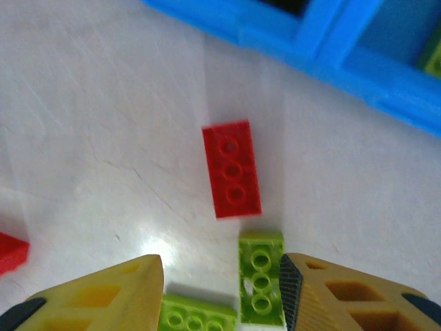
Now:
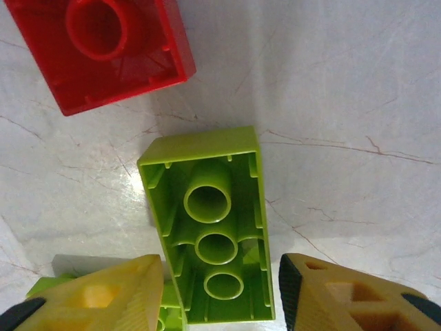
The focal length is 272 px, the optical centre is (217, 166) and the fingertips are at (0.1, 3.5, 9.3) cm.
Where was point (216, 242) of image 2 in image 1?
[261, 282]
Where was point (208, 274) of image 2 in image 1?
[255, 297]
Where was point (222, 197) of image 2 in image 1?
[266, 261]
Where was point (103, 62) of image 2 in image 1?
[234, 205]
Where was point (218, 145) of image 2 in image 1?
[268, 238]
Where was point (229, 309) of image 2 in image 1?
[262, 319]
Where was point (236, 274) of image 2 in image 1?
[268, 298]
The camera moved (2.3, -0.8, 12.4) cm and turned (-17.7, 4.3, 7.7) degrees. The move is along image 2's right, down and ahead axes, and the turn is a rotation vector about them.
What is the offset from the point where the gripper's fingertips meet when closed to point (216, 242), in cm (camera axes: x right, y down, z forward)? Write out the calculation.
In image 1: (261, 282)
Lens distortion: small
With the camera's turn undone = (261, 282) rotated by (17.7, -4.3, -7.7) degrees = (246, 186)
Shift in y = 186 - 242 = -56 px
Pixels from centre = 186 - 166 = 20 px
Depth = (focal length × move down - pixels from centre × move ahead) / shift = (272 × (-0.8) - 20 × 12.4) / (-56) = (-217.6 - 248) / (-56) = -465.6 / (-56) = 8.3 cm
Right of the camera = (x - centre x) × depth / focal length = (216 - 217) × 8.3 / 272 = 0.0 cm
Down from the camera = (y - centre y) × depth / focal length = (242 - 166) × 8.3 / 272 = 2.3 cm
From the fingertips = (right, down, depth) - fingertips = (0.0, 2.3, 8.3) - (0.1, 3.5, 9.3) = (-0.1, -1.2, -1.0) cm
Would closing now pinch that exact spot? maybe
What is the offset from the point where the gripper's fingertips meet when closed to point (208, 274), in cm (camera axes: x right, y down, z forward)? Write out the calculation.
In image 1: (255, 297)
Lens distortion: small
With the camera's turn undone = (255, 297) rotated by (17.7, -4.3, -7.7) degrees = (242, 200)
Shift in y = 200 - 274 = -74 px
Pixels from centre = 200 - 166 = 34 px
Depth = (focal length × move down - pixels from centre × move ahead) / shift = (272 × (-0.8) - 34 × 12.4) / (-74) = (-217.6 - 421.6) / (-74) = -639.2 / (-74) = 8.6 cm
Right of the camera = (x - centre x) × depth / focal length = (208 - 217) × 8.6 / 272 = -0.3 cm
Down from the camera = (y - centre y) × depth / focal length = (274 - 166) × 8.6 / 272 = 3.4 cm
From the fingertips = (right, down, depth) - fingertips = (-0.3, 3.4, 8.6) - (0.1, 3.5, 9.3) = (-0.4, -0.1, -0.7) cm
Would closing now pinch that exact spot? yes
